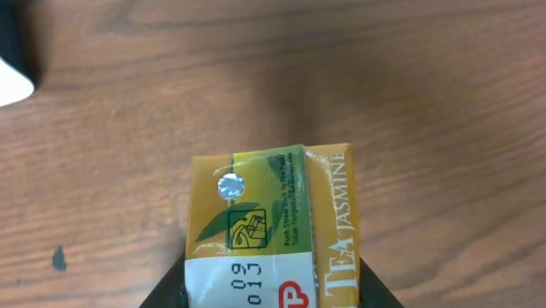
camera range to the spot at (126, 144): 10.4 in.
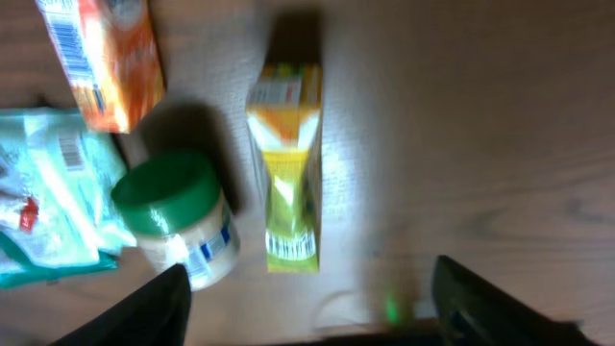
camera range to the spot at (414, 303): 13.4 in.
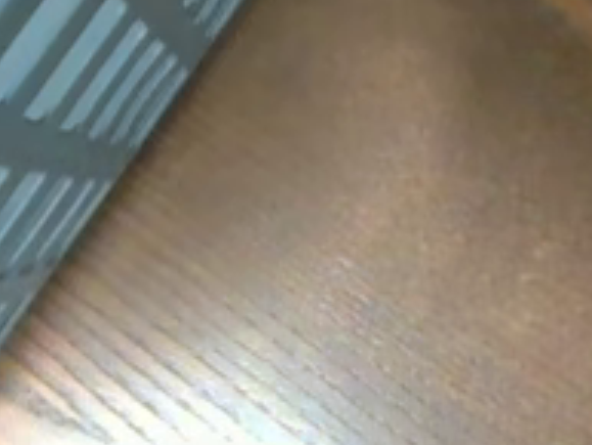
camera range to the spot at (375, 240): 12.1 in.
